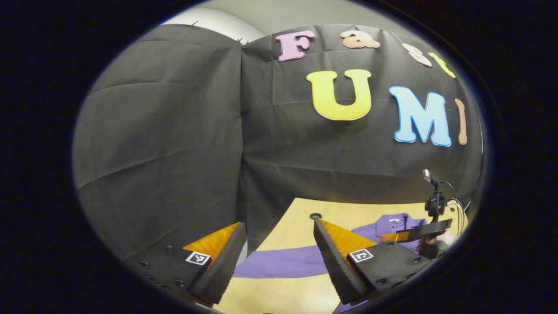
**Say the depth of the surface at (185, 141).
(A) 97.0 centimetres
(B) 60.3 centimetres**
B

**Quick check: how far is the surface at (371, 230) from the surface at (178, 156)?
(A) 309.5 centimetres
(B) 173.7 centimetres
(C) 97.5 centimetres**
C

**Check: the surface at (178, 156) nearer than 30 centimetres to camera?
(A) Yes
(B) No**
B

